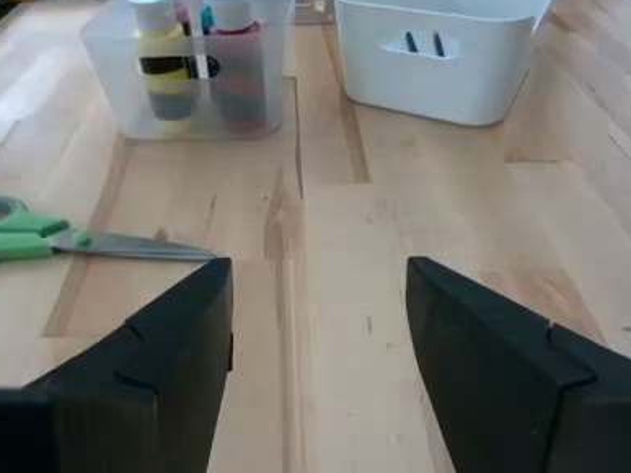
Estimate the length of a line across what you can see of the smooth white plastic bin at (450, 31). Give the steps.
Physical size ≈ 12.9 cm
Edges: (336, 23), (533, 35)
Apparent size = √((533 − 336)² + (35 − 23)²) = 197 px
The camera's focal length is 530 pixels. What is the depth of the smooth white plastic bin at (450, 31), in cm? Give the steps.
Depth = focal length × physical size ÷ apparent size = 530 × 12.9 ÷ 197 = 34.7 cm
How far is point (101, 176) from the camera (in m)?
0.362
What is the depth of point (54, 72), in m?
0.509
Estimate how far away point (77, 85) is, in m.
0.482
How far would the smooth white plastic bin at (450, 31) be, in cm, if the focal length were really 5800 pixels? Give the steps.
Depth = focal length × physical size ÷ apparent size = 5800 × 12.9 ÷ 197 = 379.8 cm
